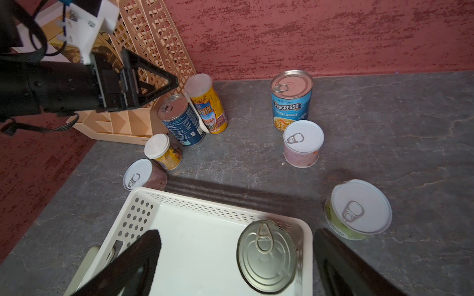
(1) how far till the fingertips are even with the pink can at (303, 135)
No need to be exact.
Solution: Something like 25 centimetres.
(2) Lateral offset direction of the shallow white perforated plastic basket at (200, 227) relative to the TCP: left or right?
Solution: Left.
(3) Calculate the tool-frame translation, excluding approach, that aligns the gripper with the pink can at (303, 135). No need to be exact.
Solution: In the gripper's own frame, pointing the fingers straight at the pink can at (303, 135) calls for a shift of 14 centimetres to the right and 4 centimetres down.
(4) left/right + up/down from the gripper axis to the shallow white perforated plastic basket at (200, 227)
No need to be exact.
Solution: The gripper should go 7 centimetres to the left and 21 centimetres down.
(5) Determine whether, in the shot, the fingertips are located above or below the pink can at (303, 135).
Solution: The fingertips appear below the pink can at (303, 135) in the shot.
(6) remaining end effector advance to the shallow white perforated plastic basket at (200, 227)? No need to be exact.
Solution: Close to 18 centimetres.
